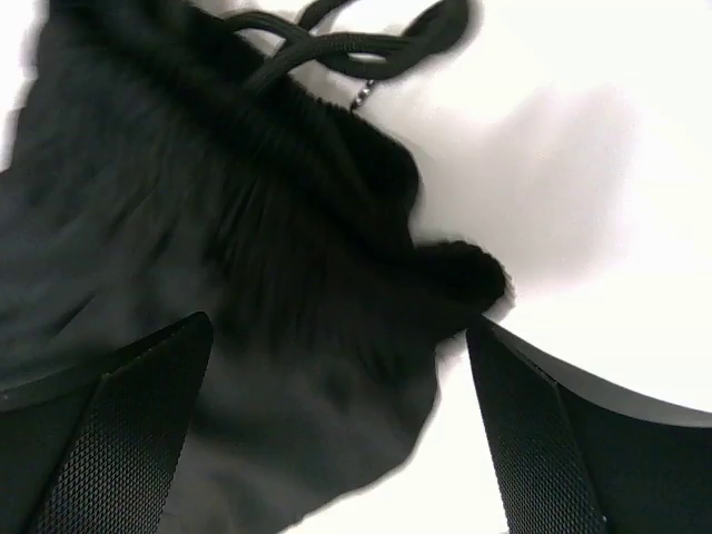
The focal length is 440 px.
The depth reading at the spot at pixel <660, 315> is 6.6 inches.
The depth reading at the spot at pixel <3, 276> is 6.4 inches.
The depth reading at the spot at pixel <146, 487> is 4.1 inches.
